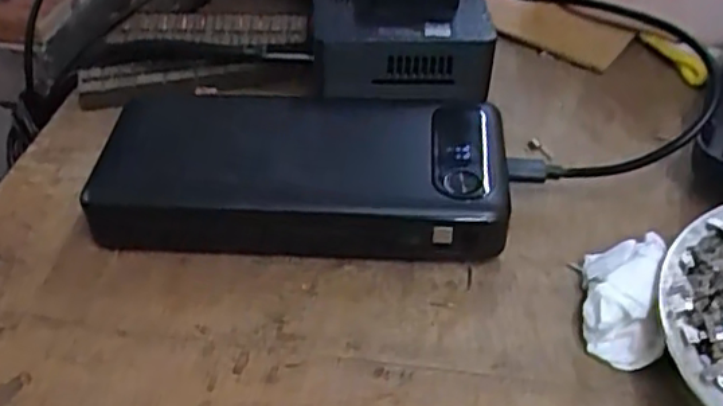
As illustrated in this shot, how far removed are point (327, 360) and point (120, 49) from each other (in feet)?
0.62

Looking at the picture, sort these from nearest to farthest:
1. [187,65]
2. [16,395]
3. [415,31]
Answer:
1. [16,395]
2. [415,31]
3. [187,65]

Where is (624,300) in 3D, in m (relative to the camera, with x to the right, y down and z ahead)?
(0.082, 0.031, 0.243)

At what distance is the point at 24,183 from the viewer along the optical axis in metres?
0.32

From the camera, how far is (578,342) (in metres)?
0.26

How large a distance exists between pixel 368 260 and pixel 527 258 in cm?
5.8

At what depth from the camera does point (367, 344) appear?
0.832ft

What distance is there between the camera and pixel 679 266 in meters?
0.24

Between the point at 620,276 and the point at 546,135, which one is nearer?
the point at 620,276

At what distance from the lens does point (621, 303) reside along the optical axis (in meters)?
0.24

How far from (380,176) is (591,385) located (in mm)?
99

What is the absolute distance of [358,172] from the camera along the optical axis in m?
0.28

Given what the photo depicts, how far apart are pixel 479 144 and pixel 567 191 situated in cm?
4.3

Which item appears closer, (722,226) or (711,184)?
(722,226)

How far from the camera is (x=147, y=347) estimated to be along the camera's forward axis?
0.25 meters

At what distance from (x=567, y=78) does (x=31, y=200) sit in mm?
244

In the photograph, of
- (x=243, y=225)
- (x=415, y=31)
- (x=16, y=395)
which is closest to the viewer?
(x=16, y=395)

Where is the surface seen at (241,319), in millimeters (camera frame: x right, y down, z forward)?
(-40, 39, 261)

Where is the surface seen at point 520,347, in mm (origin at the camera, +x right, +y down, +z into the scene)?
(52, 47, 252)

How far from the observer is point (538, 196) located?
0.981ft

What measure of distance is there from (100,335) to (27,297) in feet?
0.12

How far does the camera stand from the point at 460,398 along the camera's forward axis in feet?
0.79

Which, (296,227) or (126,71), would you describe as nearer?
(296,227)
